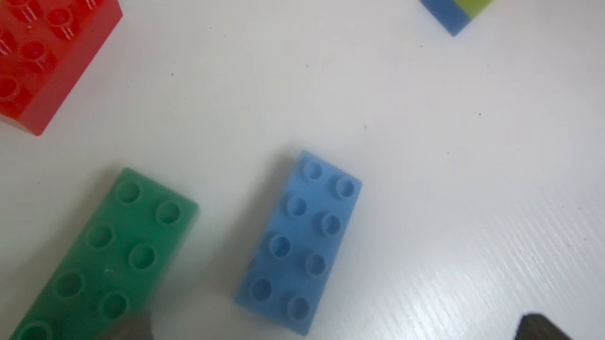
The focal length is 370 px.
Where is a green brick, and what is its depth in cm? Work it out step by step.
Pixel: (103, 263)
Edge pixels: (65, 256), (143, 308)
Apparent span = √((143 - 65)² + (308 - 256)²) = 94 px
Actual span ≈ 3.1 cm
Depth = focal length · actual span / apparent span = 370 · 3.1 / 94 = 12.2 cm
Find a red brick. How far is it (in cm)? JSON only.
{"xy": [28, 39], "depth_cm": 14.0}
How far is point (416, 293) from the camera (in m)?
0.180
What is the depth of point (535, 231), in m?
0.212
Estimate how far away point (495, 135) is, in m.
0.223
